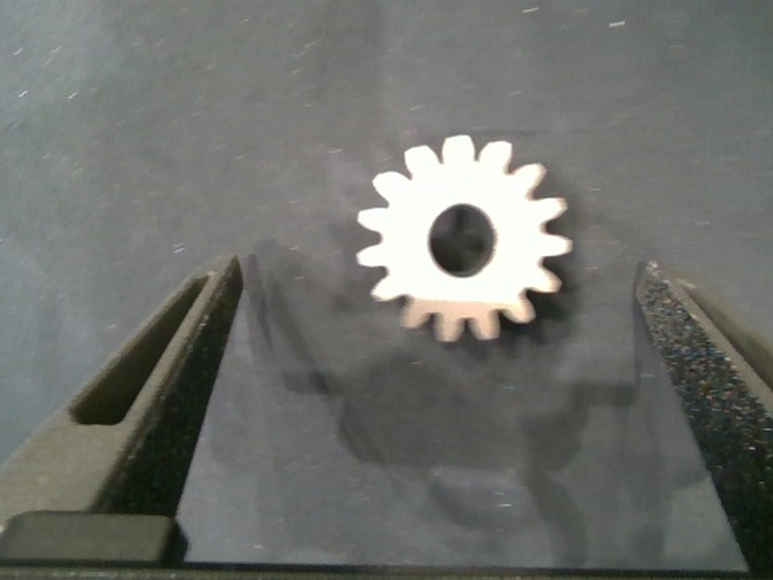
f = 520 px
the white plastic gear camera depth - 10.7 cm
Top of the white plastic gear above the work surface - 2.4 cm
